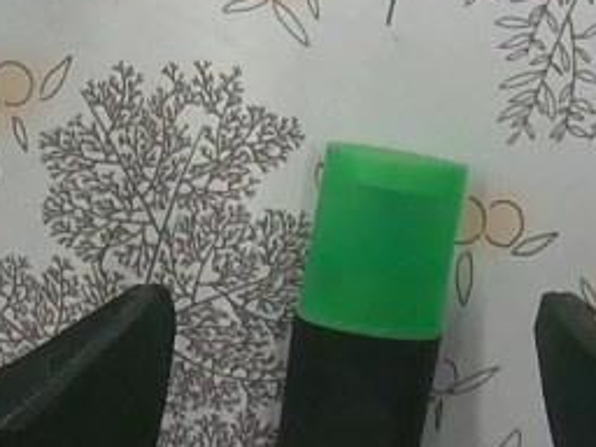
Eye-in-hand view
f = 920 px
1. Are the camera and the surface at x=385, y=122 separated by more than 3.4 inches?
Yes
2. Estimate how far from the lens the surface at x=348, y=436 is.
16.7 centimeters
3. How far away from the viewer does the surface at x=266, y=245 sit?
17.8 centimeters
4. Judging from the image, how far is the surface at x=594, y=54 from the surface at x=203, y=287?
8.8 centimeters
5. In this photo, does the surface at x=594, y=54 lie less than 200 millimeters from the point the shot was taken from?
Yes
